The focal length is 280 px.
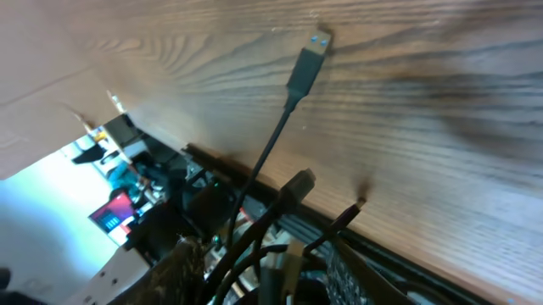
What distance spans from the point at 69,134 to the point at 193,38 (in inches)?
25.77

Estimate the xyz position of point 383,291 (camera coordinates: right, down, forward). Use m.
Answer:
(0.025, 0.031, 0.061)

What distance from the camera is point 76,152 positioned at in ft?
3.980

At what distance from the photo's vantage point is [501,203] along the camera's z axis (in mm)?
147

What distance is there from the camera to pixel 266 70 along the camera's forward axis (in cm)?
22.4

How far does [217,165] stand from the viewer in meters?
0.445

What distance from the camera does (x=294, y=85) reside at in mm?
168

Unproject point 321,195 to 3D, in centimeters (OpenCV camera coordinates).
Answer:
(5.4, 4.5, 28.2)

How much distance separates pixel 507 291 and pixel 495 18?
17.8cm

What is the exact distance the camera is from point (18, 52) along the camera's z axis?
2.068 ft

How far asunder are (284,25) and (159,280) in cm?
16.7

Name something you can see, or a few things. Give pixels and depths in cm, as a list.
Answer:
- silver-tipped plug [313,49]: 17.1 cm

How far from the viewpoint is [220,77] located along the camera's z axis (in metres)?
0.284

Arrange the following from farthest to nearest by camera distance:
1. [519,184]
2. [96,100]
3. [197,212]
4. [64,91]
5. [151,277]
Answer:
[96,100]
[64,91]
[197,212]
[519,184]
[151,277]

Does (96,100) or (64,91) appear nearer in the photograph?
(64,91)

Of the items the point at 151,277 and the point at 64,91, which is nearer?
the point at 151,277

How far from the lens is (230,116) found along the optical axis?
32.5cm

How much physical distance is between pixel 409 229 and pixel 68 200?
363.7 centimetres
